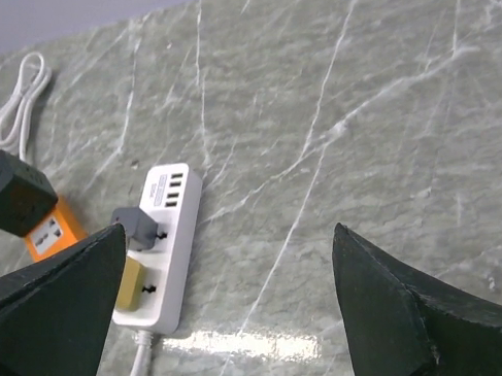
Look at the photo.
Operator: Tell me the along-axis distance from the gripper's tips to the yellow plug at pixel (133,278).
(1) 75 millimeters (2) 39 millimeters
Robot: (1) 75 millimeters
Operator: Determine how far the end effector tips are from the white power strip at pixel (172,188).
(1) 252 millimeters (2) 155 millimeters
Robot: (1) 252 millimeters
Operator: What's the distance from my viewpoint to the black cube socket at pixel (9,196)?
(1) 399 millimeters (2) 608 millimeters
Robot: (1) 399 millimeters
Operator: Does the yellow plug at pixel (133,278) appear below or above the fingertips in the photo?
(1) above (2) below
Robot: (2) below
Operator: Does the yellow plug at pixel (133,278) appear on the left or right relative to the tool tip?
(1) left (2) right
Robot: (1) left
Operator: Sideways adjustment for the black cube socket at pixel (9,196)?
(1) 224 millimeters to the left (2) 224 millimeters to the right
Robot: (1) 224 millimeters to the left
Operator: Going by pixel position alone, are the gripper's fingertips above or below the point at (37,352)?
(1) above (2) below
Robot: (1) above
